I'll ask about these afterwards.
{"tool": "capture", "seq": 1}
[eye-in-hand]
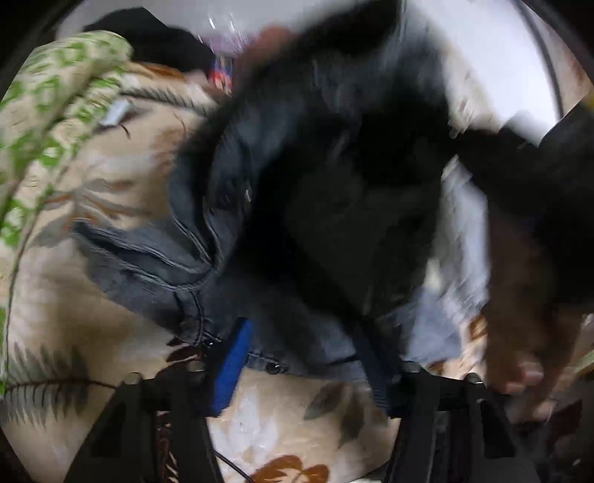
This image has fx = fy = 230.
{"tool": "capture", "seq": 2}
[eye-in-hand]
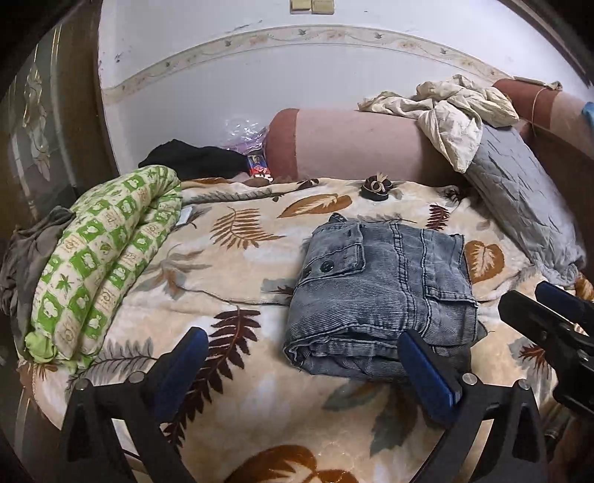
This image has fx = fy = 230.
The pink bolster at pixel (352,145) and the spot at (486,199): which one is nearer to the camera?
The spot at (486,199)
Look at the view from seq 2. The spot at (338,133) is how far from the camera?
Roughly 23.5 inches
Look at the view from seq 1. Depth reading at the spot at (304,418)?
Roughly 7.7 inches
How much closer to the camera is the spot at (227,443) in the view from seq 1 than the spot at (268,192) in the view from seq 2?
16.2 inches
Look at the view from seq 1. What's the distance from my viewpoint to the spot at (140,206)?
Roughly 7.8 inches
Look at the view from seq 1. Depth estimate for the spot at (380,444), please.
Roughly 8.8 inches
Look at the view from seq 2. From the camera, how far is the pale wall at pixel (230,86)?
Roughly 27.4 inches
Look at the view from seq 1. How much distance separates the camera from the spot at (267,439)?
Roughly 6.5 inches
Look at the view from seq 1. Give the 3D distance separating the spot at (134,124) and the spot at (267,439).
Roughly 16.9 inches
